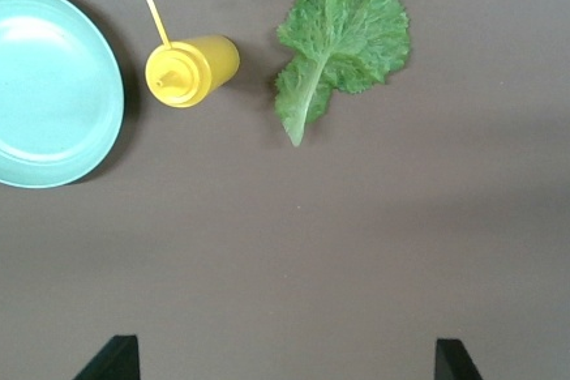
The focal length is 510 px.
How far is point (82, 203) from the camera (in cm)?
53.9
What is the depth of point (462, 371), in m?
0.127
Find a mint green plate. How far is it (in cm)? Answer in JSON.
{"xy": [16, 81], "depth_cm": 49.7}
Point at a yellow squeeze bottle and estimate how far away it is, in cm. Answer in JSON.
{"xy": [192, 68], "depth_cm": 35.4}
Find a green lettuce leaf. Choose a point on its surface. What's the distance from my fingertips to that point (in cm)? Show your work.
Where the fingertips would meet: at (292, 350), depth ≈ 16.4 cm
Green lettuce leaf: at (341, 43), depth ≈ 47.1 cm
Ahead = object depth - fingertip depth = 47.1 - 16.4 = 30.7 cm
Right of the fingertips ≈ 2.5 cm
Down from the fingertips ≈ -17.4 cm
Distance = √(ahead² + right² + down²) = √(30.7² + 2.5² + (-17.4)²) = 35.4 cm
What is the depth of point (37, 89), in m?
0.499
